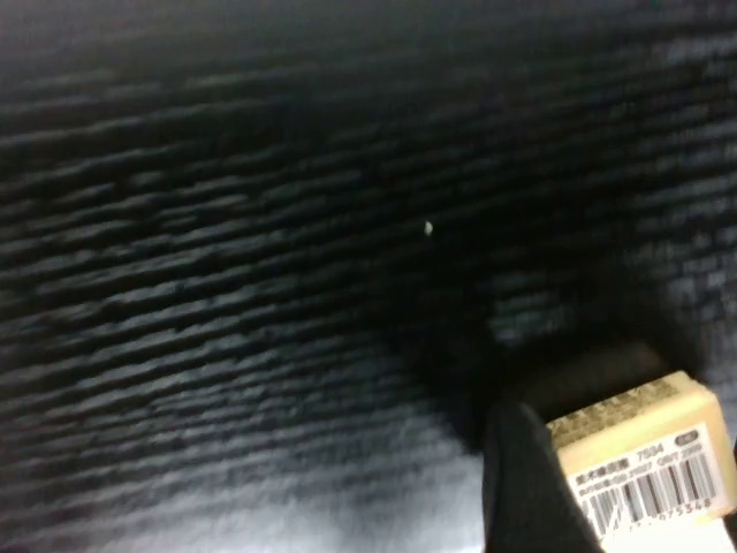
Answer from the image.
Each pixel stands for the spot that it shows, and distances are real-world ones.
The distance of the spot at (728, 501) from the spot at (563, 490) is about 5 cm.
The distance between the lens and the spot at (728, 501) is 11 cm.
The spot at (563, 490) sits 9 cm from the camera.
